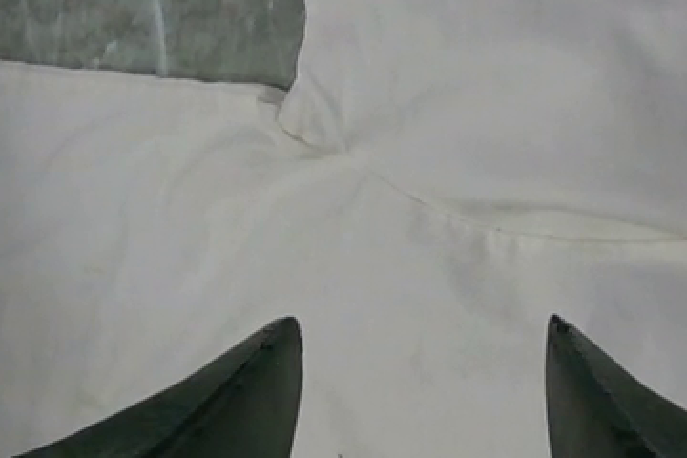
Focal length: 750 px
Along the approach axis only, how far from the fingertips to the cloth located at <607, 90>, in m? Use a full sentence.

The fingertips would come level with the cloth located at <607, 90> after a forward move of 0.096 m.

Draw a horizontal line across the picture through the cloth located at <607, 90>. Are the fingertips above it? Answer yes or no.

No.

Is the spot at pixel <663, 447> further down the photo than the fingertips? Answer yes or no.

Yes.

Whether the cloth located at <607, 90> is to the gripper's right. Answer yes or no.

Yes.

